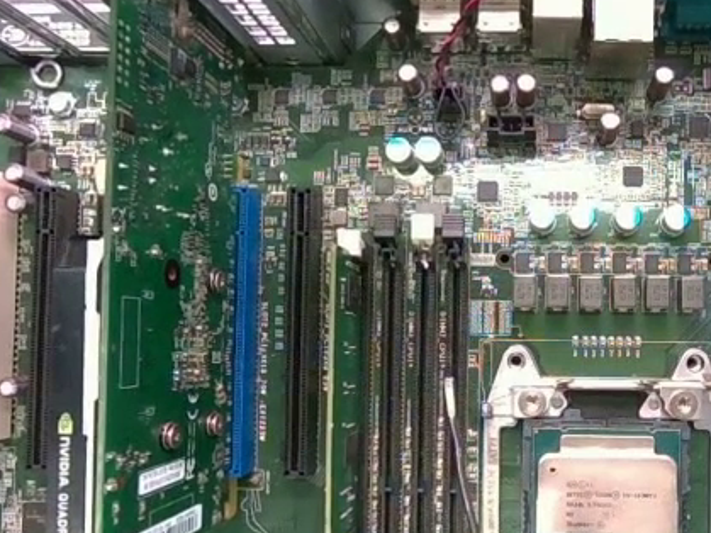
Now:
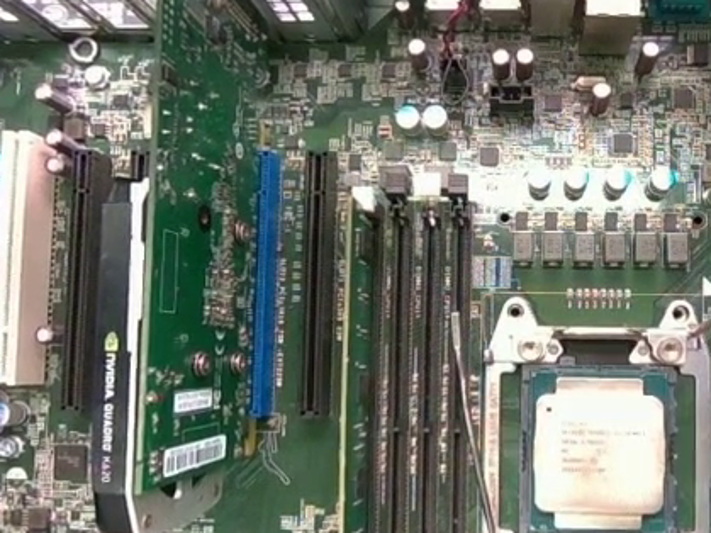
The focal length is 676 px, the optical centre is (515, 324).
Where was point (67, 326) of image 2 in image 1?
[32, 378]
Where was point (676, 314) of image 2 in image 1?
[690, 364]
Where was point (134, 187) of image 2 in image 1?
[92, 246]
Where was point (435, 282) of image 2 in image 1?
[428, 331]
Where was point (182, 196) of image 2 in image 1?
[144, 255]
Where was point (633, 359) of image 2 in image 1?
[644, 413]
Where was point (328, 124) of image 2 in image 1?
[312, 156]
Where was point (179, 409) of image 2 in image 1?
[144, 491]
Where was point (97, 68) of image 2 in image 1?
[62, 94]
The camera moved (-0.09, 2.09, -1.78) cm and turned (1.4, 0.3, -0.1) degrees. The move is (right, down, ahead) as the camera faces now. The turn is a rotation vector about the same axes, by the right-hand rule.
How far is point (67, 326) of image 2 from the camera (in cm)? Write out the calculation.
Match in image 1: (32, 378)
Lens distortion: small
Without the rotation = (32, 378) rotated by (-1.4, -0.3, 0.1) degrees = (25, 394)
Disparity in y = 394 - 326 = 68 px
Pixels from centre = 394 - 324 = 70 px
Depth = (focal length * move down - pixels from centre * move ahead) / disparity = (676 * 2.09 - 70 * (-1.78)) / 68 = (1412.84 - (-124.6)) / 68 = 1537.44 / 68 = 22.6 cm
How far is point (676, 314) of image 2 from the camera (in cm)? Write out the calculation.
Match in image 1: (690, 364)
Lens distortion: small
Without the rotation = (690, 364) rotated by (-1.4, -0.3, 0.1) degrees = (686, 381)
Disparity in y = 381 - 314 = 67 px
Pixels from centre = 381 - 324 = 57 px
Depth = (focal length * move down - pixels from centre * move ahead) / disparity = (676 * 2.09 - 57 * (-1.78)) / 67 = (1412.84 - (-101.46)) / 67 = 1514.3 / 67 = 22.6 cm
